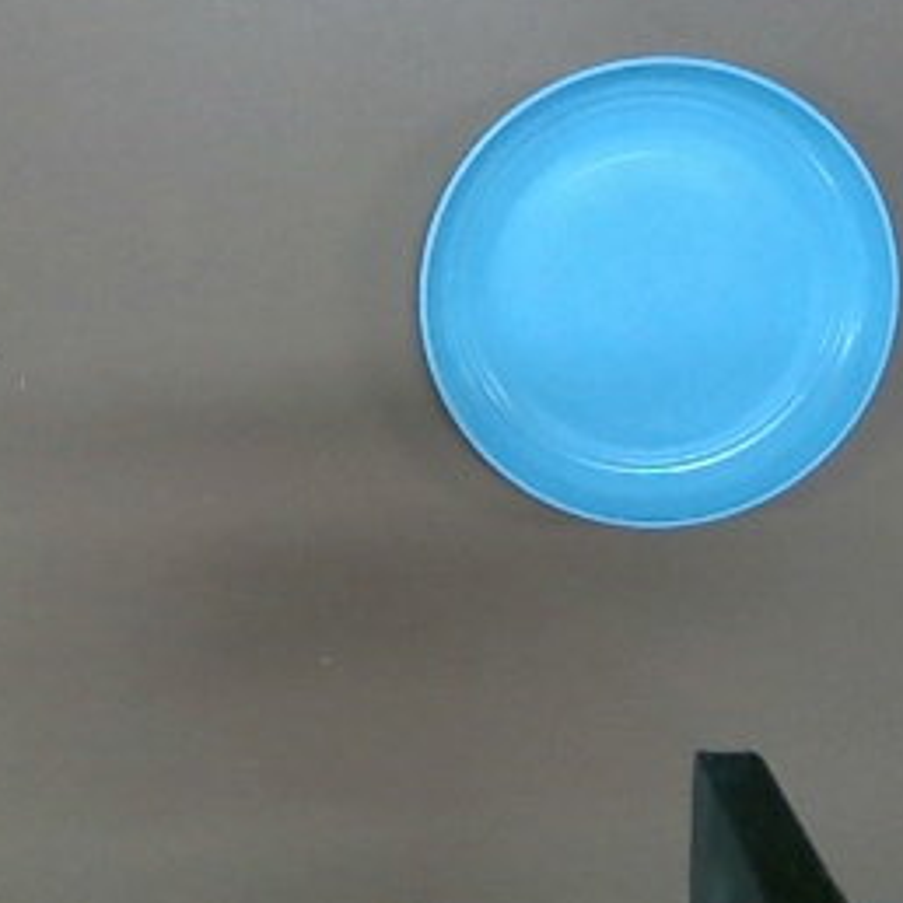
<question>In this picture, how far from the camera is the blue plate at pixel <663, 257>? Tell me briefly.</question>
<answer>The z-distance from the camera to the blue plate at pixel <663, 257> is 57.3 centimeters.</answer>
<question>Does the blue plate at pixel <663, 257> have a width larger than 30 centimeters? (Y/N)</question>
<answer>N.</answer>
